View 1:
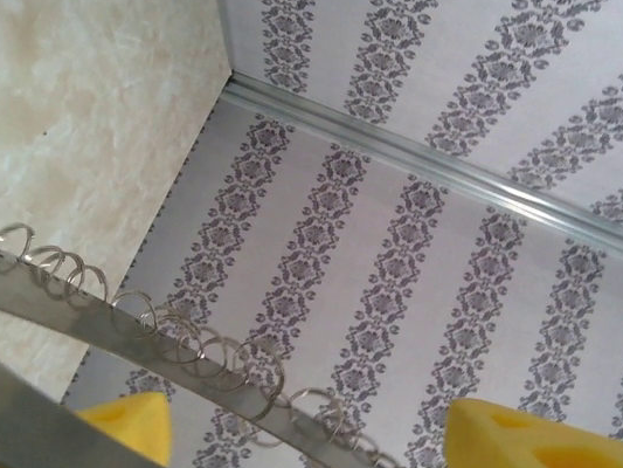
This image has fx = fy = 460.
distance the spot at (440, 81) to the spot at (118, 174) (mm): 402
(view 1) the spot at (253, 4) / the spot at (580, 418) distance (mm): 732
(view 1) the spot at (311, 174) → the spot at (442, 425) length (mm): 423
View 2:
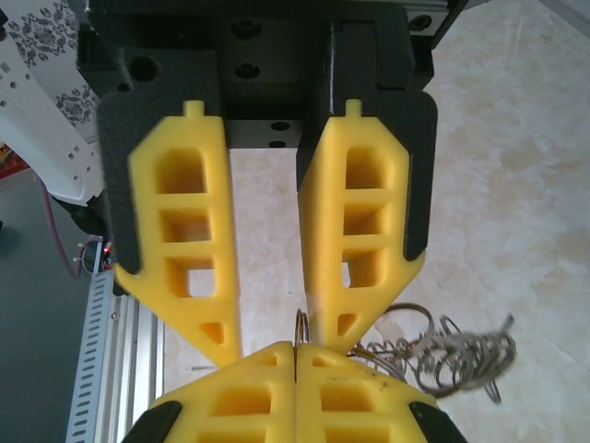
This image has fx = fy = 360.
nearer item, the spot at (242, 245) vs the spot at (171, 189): spot at (171, 189)
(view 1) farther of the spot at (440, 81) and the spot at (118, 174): spot at (440, 81)
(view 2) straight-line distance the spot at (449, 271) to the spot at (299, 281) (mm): 180
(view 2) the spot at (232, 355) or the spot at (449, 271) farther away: spot at (449, 271)
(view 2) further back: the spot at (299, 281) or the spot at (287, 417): spot at (299, 281)
